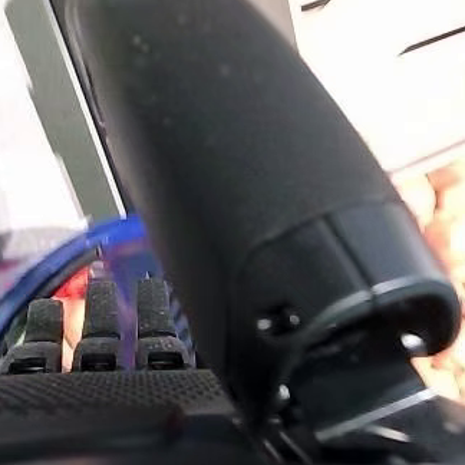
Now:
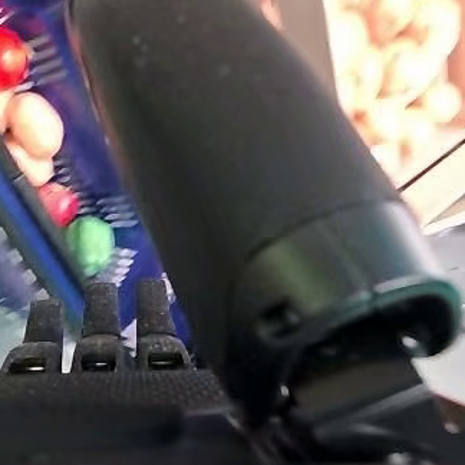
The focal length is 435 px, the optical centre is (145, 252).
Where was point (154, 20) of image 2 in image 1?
on the gripper
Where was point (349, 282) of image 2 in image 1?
on the gripper
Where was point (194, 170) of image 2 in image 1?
on the gripper
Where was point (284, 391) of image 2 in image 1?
on the gripper
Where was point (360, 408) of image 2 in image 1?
on the gripper
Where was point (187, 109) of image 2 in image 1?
on the gripper
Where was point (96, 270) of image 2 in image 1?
out of view
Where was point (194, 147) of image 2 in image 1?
on the gripper
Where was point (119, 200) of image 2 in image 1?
hidden
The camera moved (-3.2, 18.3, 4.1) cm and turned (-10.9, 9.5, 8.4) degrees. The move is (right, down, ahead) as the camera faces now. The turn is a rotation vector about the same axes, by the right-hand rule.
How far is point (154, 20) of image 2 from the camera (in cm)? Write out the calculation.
Match in image 1: it moves with the camera, so can't triangulate
Estimated depth ≈ 7.4 cm
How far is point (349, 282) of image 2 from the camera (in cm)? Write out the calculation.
Match in image 1: it moves with the camera, so can't triangulate
Estimated depth ≈ 5.3 cm
